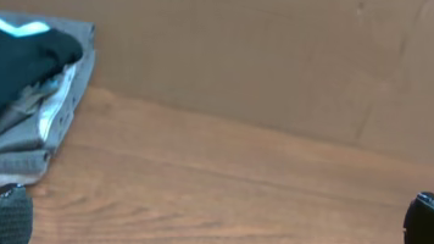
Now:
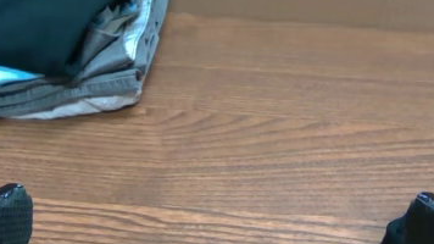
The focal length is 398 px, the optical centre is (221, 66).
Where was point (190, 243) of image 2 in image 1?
out of view
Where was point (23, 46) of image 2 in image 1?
out of view
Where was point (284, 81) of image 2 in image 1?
[188, 174]
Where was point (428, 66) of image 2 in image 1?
[317, 174]
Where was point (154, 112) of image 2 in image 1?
[54, 195]
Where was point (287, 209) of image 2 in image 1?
out of view
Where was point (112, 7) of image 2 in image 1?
[33, 84]
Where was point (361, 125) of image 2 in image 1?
[251, 228]
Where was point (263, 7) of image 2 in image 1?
[180, 96]
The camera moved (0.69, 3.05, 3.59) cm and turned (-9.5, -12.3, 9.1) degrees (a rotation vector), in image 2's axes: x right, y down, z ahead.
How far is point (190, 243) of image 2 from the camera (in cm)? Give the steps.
Same point in image 1: out of view, so can't triangulate
Depth by eye ≈ 27.4 cm
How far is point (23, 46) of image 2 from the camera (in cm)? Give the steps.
Same point in image 1: out of view, so can't triangulate
Depth by eye ≈ 32.8 cm
